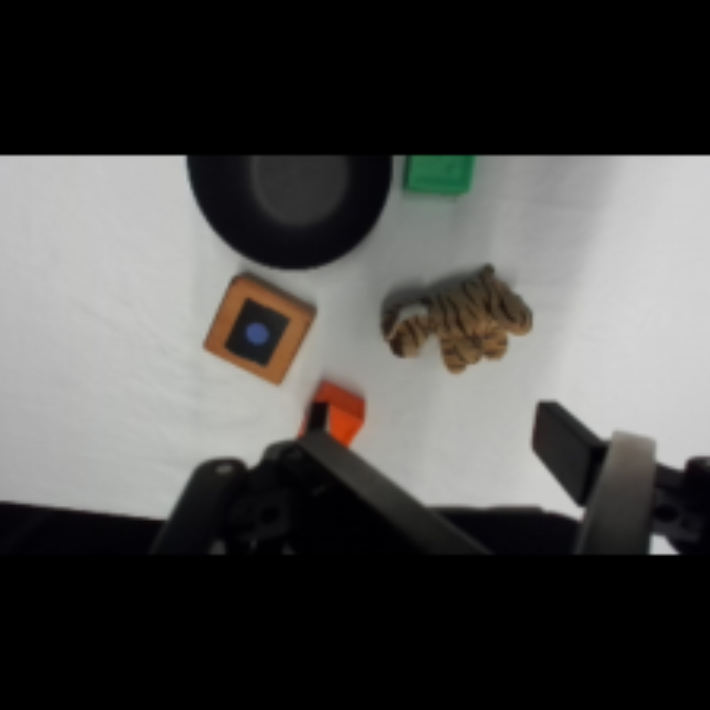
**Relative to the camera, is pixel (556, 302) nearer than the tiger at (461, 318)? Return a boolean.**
False

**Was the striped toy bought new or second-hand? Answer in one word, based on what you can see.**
Unknown

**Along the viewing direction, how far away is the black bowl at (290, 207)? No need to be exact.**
About 391 millimeters.

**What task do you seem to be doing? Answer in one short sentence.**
I seem to be picking up or moving small objects on a white surface.

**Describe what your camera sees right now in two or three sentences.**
A striped toy tiger lies on a white surface, near a wooden square with a dark centre and blue dot, a black bowl and a green block. An orange-red block sits close to my gripper, whose dark fingers show along the bottom of the view.

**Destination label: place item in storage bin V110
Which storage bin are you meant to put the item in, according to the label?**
Bin V110

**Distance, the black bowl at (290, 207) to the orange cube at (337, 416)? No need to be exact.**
About 224 millimeters, straight-line.

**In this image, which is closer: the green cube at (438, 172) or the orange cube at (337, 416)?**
The green cube, it seems.

